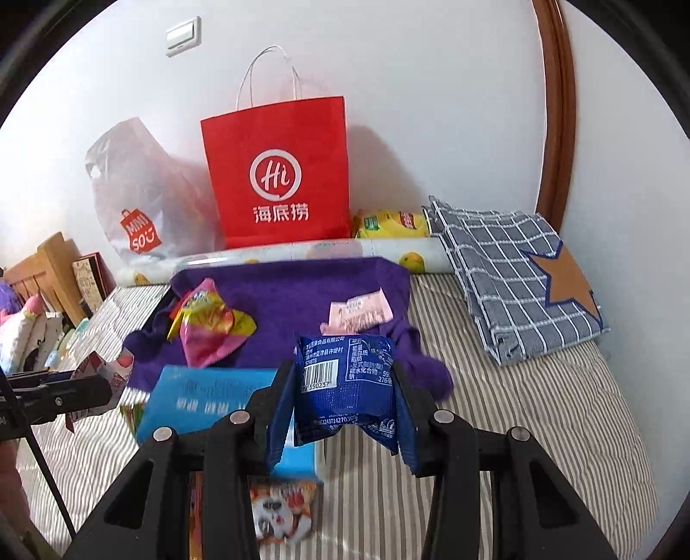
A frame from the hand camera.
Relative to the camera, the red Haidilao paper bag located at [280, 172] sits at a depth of 36.6 cm.
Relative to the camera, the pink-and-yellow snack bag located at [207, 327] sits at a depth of 26.6 cm.
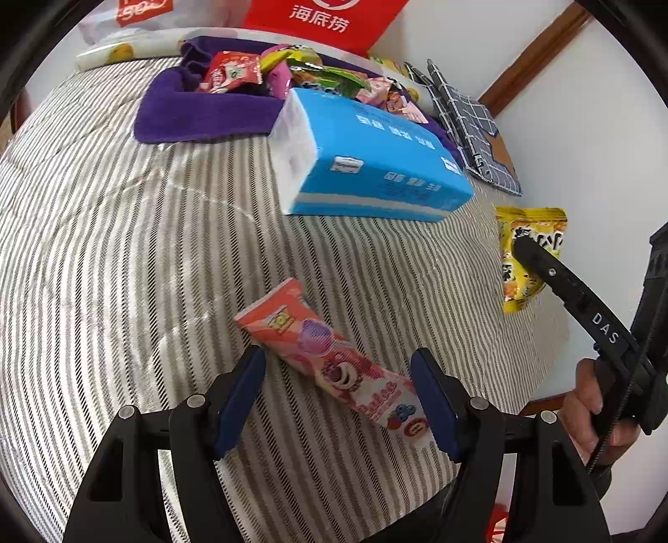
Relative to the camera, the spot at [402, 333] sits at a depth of 16.5 cm.
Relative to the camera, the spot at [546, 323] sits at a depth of 30.6 cm.
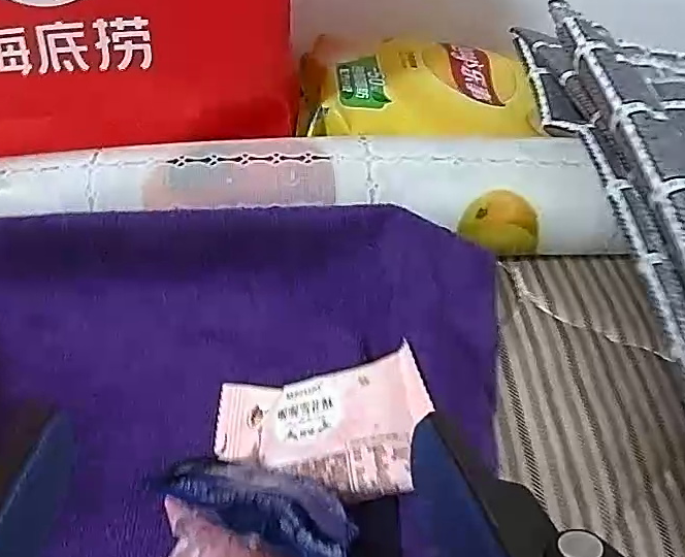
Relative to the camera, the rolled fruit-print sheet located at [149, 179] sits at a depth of 26.4 cm.
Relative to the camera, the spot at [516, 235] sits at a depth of 28.7 cm.
